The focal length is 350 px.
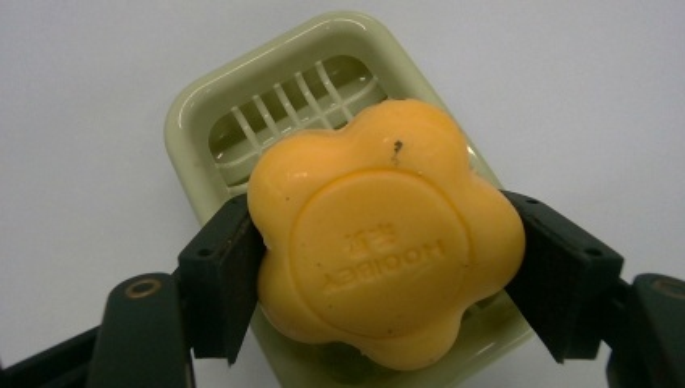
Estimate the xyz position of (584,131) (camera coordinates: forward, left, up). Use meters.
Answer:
(0.141, -0.098, 0.025)

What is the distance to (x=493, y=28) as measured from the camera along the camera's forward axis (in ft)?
0.50

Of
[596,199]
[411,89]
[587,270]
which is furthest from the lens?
[596,199]

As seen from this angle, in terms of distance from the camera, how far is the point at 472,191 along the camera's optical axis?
0.228 feet

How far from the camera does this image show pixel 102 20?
16.2 cm

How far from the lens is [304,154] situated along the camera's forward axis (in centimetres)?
7.0

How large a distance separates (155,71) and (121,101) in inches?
0.76

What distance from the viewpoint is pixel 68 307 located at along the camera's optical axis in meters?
0.13

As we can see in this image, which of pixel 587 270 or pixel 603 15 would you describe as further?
pixel 603 15

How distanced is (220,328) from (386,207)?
4.0 cm

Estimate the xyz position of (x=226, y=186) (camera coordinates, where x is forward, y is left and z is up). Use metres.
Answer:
(0.121, 0.040, 0.003)

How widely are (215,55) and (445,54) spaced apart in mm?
101

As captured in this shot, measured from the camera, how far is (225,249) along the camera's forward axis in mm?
68

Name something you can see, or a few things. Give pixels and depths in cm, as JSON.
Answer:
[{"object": "green soap dish", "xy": [194, 113], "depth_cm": 11.7}, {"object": "orange soap", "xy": [383, 235], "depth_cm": 6.8}]

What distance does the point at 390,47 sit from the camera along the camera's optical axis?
117 mm

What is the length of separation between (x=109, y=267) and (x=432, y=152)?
0.440 ft

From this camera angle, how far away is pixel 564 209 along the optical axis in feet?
0.44

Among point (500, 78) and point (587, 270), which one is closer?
point (587, 270)
